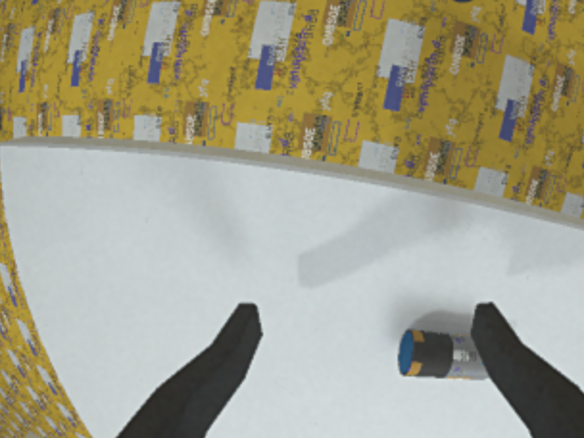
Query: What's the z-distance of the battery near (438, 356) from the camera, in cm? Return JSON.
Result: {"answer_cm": 14.0}
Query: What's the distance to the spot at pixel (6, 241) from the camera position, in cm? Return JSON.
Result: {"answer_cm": 101.3}
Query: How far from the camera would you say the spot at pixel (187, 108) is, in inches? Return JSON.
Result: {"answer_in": 29.7}
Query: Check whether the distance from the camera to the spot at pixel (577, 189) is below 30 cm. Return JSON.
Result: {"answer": false}
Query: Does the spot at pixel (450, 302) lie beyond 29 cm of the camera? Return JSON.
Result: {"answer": false}
